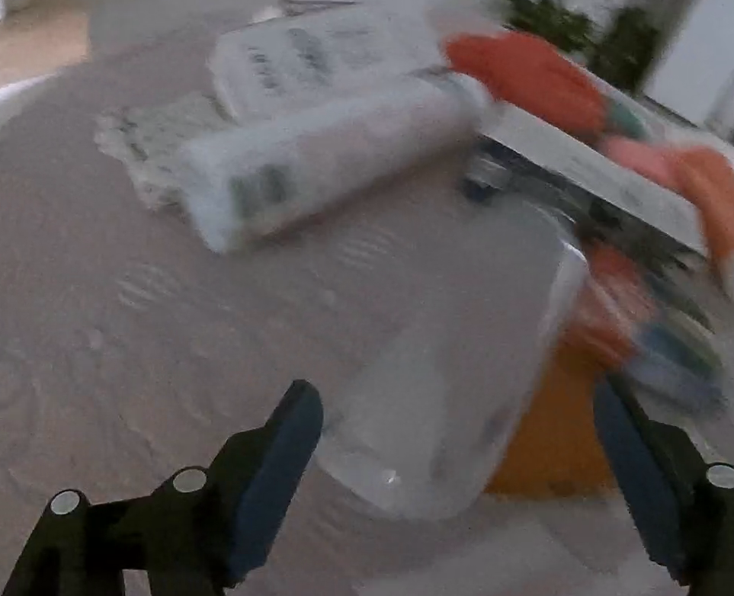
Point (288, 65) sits 22 cm from the camera.
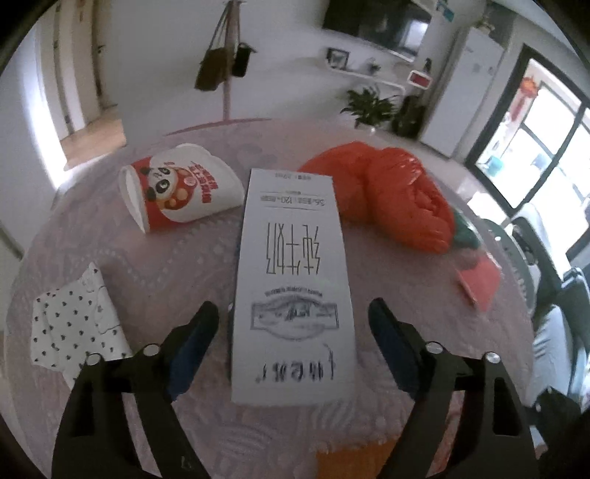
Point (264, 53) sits 110 cm from the camera.
